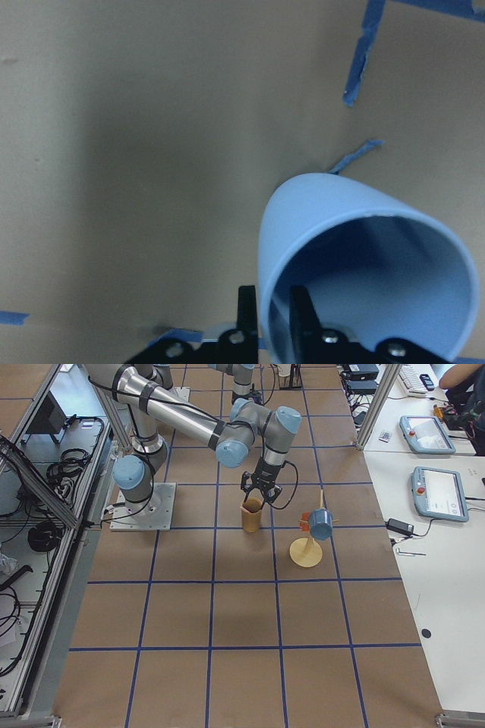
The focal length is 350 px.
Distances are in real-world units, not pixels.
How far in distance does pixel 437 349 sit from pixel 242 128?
142 millimetres

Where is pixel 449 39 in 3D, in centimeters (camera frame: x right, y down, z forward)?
(11.7, -8.2, 20.1)

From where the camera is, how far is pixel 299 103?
0.205 metres

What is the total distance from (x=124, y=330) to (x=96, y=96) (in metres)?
0.158

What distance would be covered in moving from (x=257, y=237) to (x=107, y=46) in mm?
142

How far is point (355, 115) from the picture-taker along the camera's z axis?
210 mm

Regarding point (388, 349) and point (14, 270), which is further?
point (14, 270)

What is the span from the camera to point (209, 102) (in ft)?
0.660

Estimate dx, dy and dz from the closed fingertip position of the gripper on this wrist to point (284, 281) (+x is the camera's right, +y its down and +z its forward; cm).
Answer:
(1.0, -0.2, 3.7)

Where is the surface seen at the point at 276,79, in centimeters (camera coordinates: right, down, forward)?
(1.7, -5.8, 20.0)

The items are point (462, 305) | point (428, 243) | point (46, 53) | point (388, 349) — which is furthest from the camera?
point (46, 53)

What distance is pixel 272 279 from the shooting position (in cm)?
12.6

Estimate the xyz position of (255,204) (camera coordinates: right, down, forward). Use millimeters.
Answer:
(6, 15, 222)

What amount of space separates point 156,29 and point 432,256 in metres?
0.176

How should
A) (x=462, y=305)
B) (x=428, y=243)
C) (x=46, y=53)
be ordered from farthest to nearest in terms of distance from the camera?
(x=46, y=53) → (x=428, y=243) → (x=462, y=305)

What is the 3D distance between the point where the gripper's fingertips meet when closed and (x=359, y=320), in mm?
43

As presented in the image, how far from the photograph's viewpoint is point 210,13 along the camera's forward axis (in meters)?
0.187

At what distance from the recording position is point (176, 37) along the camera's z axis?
0.622 ft

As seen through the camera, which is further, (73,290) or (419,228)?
(73,290)

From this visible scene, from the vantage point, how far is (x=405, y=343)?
0.109m

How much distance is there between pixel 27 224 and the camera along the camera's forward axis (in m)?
0.215

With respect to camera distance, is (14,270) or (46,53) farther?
(14,270)

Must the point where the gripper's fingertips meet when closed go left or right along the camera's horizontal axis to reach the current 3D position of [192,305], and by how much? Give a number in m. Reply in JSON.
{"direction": "left", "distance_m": 0.049}

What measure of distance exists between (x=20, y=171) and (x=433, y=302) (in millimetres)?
226

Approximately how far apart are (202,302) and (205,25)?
17.5 cm

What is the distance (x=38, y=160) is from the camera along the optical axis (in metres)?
0.204

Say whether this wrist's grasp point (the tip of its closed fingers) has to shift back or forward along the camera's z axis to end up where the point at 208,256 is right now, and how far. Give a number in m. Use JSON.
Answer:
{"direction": "forward", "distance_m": 0.070}
